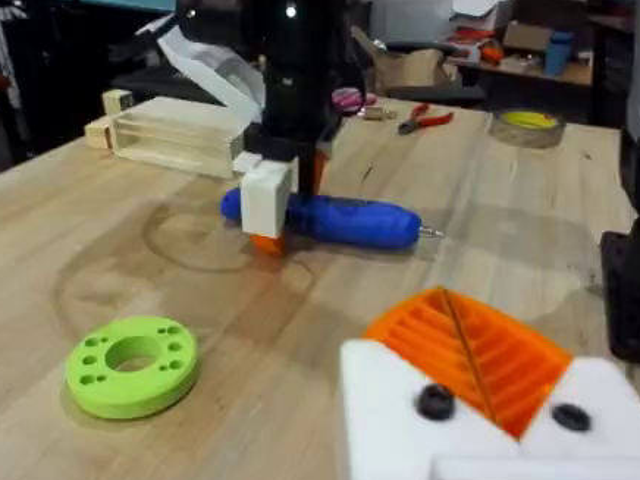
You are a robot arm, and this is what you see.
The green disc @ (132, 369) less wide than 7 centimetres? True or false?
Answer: False.
